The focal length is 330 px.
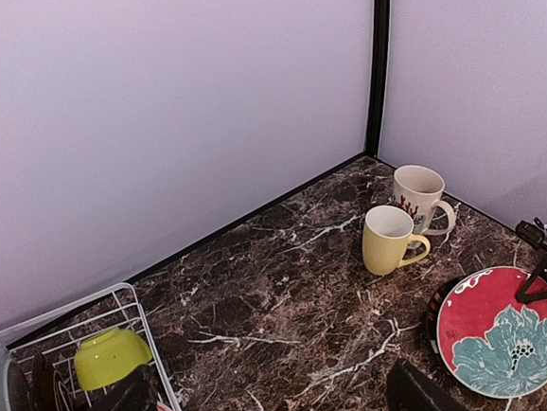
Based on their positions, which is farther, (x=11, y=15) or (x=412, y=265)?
(x=412, y=265)

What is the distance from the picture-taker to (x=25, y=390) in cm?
24.0

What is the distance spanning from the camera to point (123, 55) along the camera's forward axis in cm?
39.6

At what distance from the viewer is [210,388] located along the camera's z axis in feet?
1.293

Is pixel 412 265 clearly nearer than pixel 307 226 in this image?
Yes

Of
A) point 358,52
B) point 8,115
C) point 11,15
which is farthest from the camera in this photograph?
point 358,52

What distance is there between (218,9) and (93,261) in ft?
1.566

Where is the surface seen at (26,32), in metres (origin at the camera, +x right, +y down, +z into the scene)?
(-0.313, -0.222, 0.288)

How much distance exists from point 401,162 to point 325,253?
0.449 m

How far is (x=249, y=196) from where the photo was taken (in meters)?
0.698

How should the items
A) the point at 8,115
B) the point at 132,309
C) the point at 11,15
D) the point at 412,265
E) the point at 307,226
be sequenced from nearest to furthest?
the point at 11,15 → the point at 8,115 → the point at 132,309 → the point at 412,265 → the point at 307,226

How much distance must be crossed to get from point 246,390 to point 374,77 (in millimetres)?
781

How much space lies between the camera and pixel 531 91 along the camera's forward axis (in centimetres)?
50.2

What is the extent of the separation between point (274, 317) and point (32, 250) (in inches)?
16.10

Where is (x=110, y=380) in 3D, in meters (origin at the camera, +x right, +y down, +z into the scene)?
(-0.183, 0.197, 0.298)

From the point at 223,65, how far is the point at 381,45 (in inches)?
18.16

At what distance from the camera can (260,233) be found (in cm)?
64.3

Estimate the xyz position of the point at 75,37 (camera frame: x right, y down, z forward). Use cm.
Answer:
(-26.3, -22.6, 33.7)

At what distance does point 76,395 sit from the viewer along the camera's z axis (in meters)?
0.365

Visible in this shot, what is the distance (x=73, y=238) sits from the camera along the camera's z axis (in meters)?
0.464

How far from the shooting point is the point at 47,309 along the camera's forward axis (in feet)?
1.559

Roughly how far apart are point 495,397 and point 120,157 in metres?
0.646

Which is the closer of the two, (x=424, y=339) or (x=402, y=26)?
(x=424, y=339)
